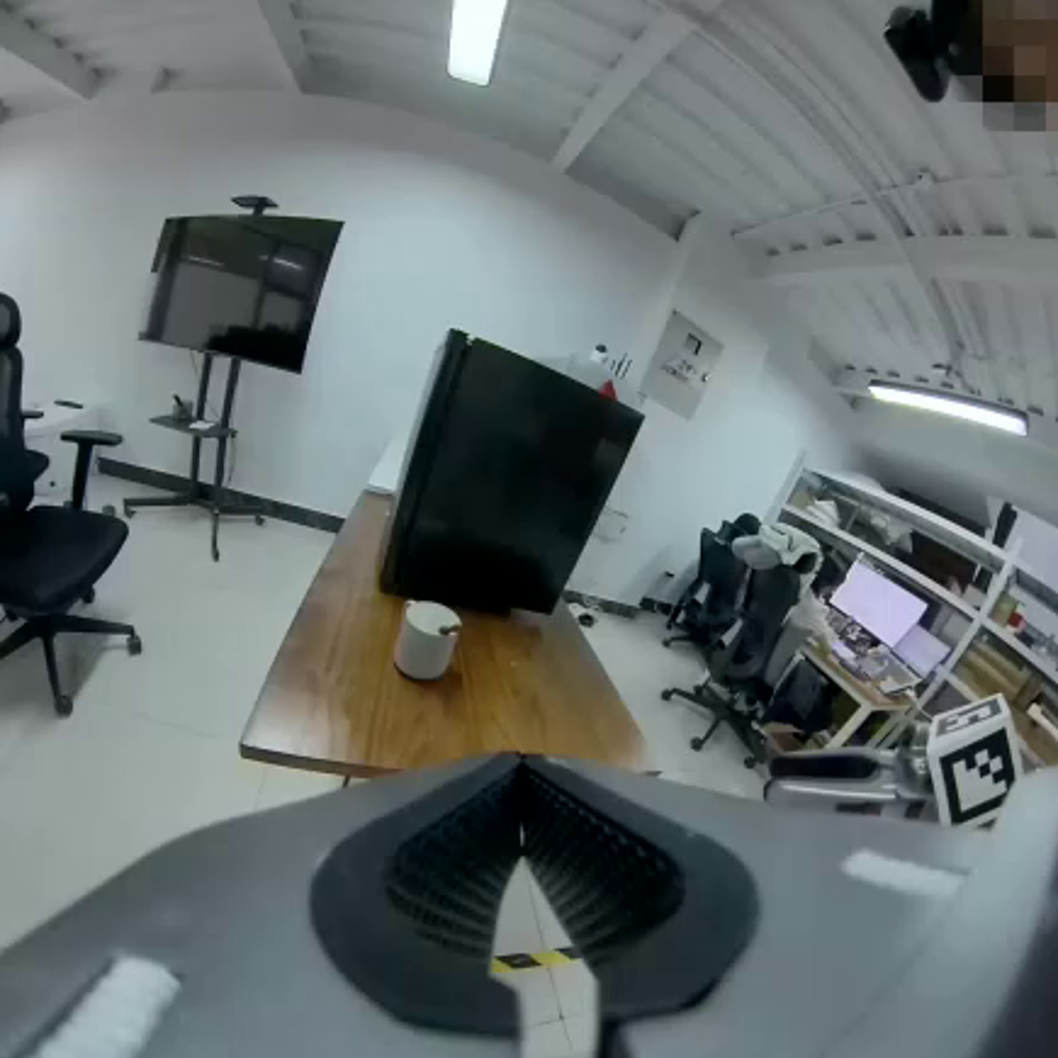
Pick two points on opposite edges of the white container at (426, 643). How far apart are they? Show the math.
Real size ~ 8.2 cm
Opposite edges: (397, 634), (454, 649)
Size in the image = sqrt((454 - 397)**2 + (649 - 634)**2) = 59 px
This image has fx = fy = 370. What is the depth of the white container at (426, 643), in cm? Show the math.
Depth = focal length * real size / size in the image = 370 * 8.2 / 59 = 51.4 cm
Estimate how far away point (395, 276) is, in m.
1.669
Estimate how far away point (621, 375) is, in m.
2.067
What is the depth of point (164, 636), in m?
1.113
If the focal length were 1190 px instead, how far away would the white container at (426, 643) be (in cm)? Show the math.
Depth = focal length * real size / size in the image = 1190 * 8.2 / 59 = 165.4 cm
